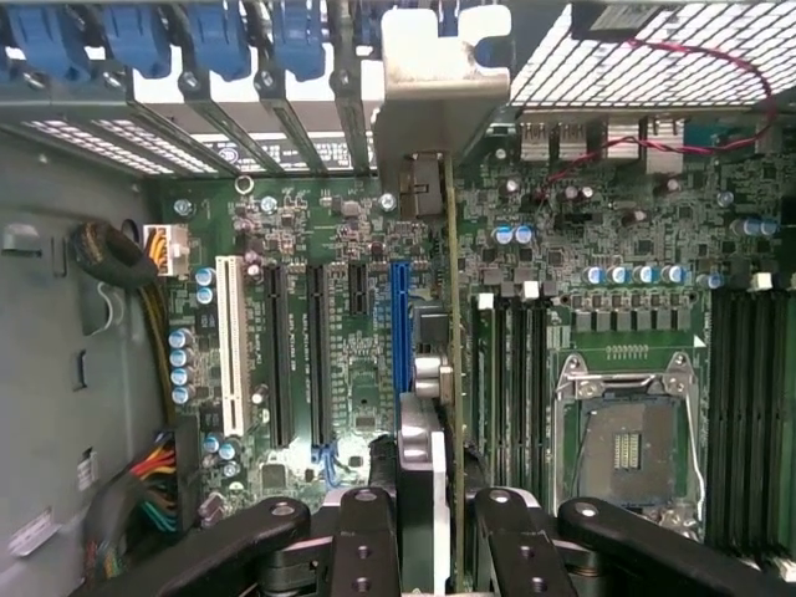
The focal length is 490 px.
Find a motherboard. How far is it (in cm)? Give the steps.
Pixel: (311, 299)
Opposite edges: (176, 338), (783, 346)
Size in pixels = sqrt((783 - 176)^2 + (346 - 338)^2) = 607 px
Physical size: about 30.5 cm
Depth = focal length * physical size / size in pixels = 490 * 30.5 / 607 = 24.6 cm
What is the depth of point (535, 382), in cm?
24.6
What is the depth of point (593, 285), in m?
0.246
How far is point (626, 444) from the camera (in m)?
0.251
